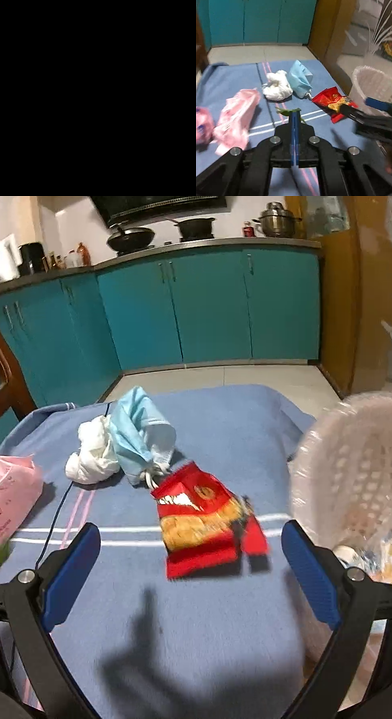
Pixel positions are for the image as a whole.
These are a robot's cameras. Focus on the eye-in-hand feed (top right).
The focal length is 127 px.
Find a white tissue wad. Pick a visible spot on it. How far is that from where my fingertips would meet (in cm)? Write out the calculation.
Where the fingertips would meet: at (293, 116), depth ≈ 13.1 cm
White tissue wad: at (277, 86), depth ≈ 28.7 cm
Ahead = object depth − fingertip depth = 28.7 − 13.1 = 15.6 cm
Right of the fingertips ≈ -3.5 cm
Down from the fingertips ≈ -2.7 cm
Total distance = √(ahead² + right² + down²) = √(15.6² + (-3.5)² + (-2.7)²) = 16.2 cm
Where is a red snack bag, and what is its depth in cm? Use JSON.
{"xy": [329, 101], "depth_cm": 28.9}
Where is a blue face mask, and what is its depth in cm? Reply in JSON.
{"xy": [301, 80], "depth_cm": 29.0}
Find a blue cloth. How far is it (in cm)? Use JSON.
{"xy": [232, 82], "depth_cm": 31.8}
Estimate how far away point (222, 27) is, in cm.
119.9
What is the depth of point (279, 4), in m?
1.225
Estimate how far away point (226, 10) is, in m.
1.091
